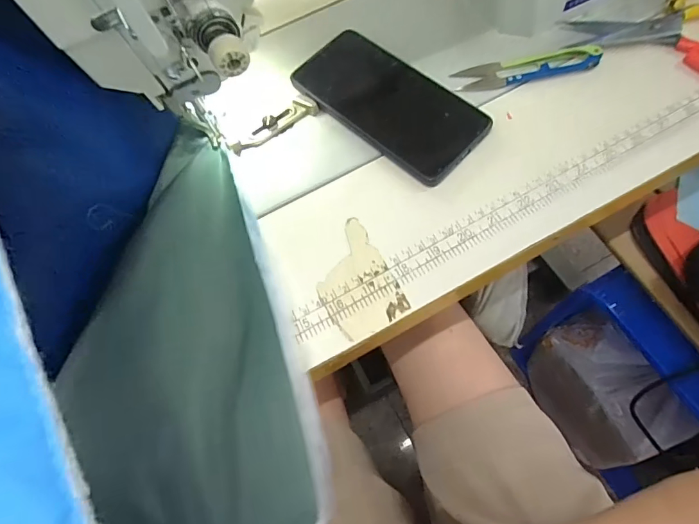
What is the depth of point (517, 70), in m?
0.356
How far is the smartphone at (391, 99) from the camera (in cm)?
35.8
